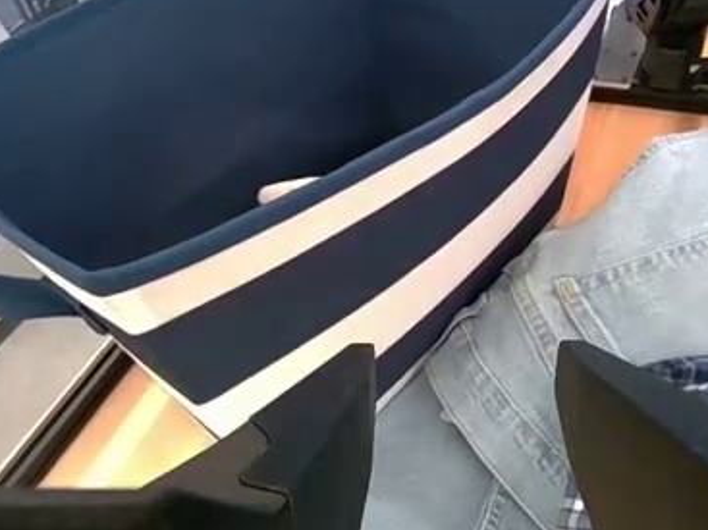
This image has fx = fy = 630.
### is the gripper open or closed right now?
it's open

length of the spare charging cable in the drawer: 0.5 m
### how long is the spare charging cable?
the spare charging cable is 0.5 m long.

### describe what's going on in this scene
a navy and white striped fabric bin sits on an orange-toned surface, with some light blue denim clothing lying beside it. two dark gripper fingers reach in from the bottom of the view, over the denim. a small pale item can be seen inside the bin.

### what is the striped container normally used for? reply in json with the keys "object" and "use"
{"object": "striped container", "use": "storing and carrying things like laundry or toys"}

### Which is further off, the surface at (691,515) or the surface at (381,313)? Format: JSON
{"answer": "surface at (381,313)"}

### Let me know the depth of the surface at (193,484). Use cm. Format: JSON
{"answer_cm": 6.3}

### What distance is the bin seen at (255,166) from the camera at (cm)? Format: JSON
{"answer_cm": 55.6}

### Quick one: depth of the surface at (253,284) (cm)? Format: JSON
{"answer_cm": 27.7}

